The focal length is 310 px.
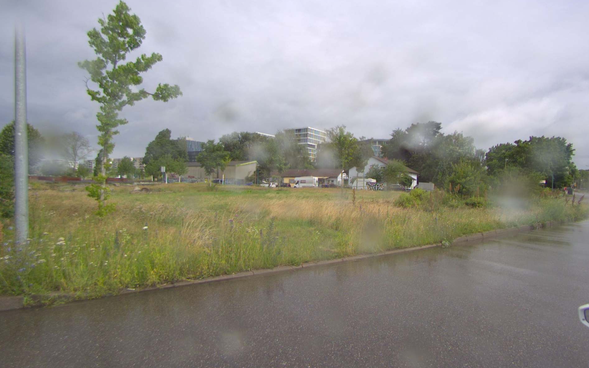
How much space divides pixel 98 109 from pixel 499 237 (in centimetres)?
1302

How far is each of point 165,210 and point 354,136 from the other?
18058 millimetres

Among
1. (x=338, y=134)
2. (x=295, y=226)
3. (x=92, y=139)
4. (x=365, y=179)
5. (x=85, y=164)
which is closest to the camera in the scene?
(x=92, y=139)

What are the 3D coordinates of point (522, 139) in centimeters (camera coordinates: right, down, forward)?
(4047, -770, 5439)

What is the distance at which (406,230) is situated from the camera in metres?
8.35

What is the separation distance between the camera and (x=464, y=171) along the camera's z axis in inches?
825

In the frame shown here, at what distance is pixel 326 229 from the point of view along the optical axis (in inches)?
337

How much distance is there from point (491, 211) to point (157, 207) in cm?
1359

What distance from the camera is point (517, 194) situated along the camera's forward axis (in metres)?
19.5

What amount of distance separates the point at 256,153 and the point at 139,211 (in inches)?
1517

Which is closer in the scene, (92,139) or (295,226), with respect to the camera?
(92,139)

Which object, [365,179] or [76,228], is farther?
[365,179]

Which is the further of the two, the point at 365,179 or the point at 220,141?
the point at 365,179

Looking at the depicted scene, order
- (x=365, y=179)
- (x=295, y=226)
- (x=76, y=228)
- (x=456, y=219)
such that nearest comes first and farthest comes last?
1. (x=76, y=228)
2. (x=295, y=226)
3. (x=456, y=219)
4. (x=365, y=179)

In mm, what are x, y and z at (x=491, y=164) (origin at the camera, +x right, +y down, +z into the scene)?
(37303, -3513, 57746)

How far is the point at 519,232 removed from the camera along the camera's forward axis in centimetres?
1228

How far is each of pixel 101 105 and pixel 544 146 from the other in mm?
72224

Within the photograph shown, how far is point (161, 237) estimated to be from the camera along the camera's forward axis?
6.09 metres

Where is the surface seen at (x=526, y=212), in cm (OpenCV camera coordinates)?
(1000, 119, 1317)

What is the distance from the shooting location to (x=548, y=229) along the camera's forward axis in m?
14.5

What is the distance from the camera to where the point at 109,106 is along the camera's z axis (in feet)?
24.5

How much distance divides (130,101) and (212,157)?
90.1ft

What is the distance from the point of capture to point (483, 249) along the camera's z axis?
992 centimetres
